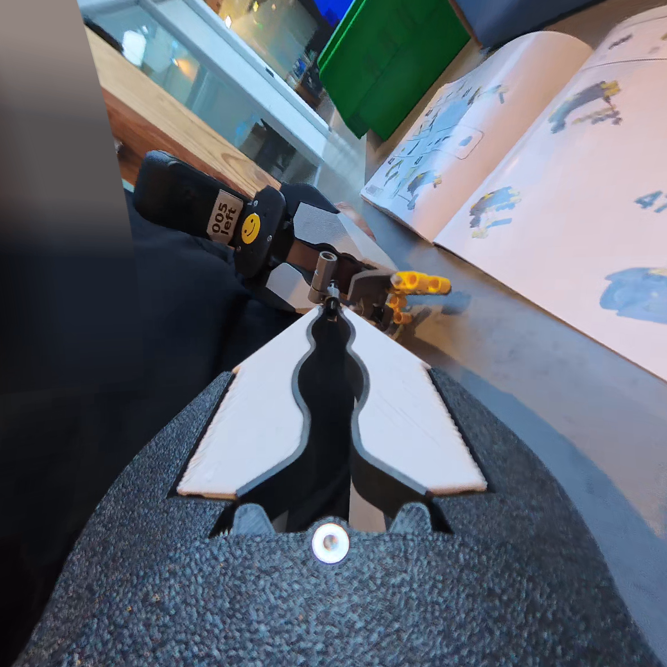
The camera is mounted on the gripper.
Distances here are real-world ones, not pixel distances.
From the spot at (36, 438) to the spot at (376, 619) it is 8.8 in.
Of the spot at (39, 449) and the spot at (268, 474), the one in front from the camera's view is the spot at (268, 474).
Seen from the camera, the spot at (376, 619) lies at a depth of 1.7 in.
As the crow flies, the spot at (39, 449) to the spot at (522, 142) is 12.6 in.
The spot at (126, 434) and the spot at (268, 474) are 7.6 in apart.
